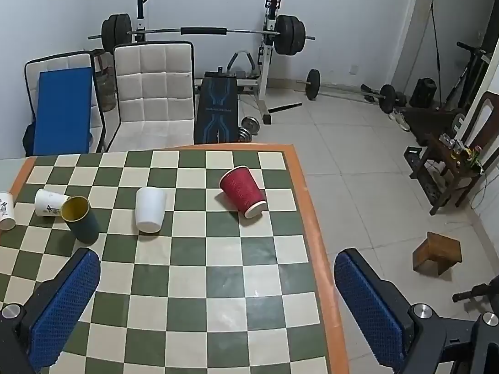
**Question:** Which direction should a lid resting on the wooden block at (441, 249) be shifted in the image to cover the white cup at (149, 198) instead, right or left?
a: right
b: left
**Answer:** b

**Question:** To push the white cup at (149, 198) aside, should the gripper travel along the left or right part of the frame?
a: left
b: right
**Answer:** a

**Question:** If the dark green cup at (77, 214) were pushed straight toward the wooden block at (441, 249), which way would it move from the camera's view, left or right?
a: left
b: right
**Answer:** b

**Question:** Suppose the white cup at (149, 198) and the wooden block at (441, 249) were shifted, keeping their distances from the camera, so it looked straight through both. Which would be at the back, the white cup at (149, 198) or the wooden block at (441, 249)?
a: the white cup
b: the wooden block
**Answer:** b

